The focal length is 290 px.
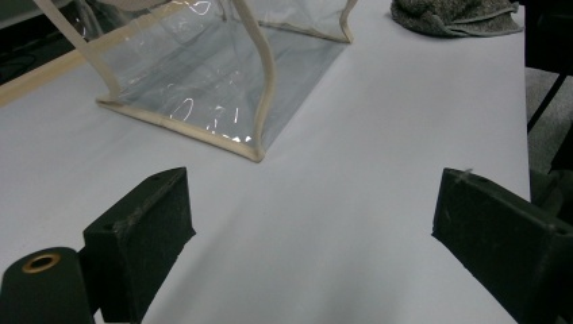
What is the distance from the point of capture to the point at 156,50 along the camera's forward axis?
1.295 feet

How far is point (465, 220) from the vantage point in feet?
0.281

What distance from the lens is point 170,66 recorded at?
36.7 centimetres

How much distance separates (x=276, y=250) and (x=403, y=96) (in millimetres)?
223

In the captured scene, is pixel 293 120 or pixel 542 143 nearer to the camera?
pixel 293 120

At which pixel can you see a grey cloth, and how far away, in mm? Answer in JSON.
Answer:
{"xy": [461, 18], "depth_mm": 405}

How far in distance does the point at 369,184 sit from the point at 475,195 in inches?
6.41

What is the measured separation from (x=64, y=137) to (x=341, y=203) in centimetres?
27.4

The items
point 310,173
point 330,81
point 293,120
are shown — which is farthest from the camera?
point 330,81

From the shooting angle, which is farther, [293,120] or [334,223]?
[293,120]

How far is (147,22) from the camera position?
44.7cm

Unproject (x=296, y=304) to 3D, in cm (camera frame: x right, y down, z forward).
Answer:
(0.6, 8.9, 18.2)

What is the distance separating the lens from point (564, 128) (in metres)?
1.247

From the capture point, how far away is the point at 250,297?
0.185 metres

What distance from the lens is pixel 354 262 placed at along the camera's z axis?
199mm

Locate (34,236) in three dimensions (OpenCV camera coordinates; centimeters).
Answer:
(-18.6, 5.5, 21.4)

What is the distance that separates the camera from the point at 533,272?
67mm

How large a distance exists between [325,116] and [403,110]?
83 millimetres

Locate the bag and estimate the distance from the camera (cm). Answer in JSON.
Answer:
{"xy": [204, 74], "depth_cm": 35.4}
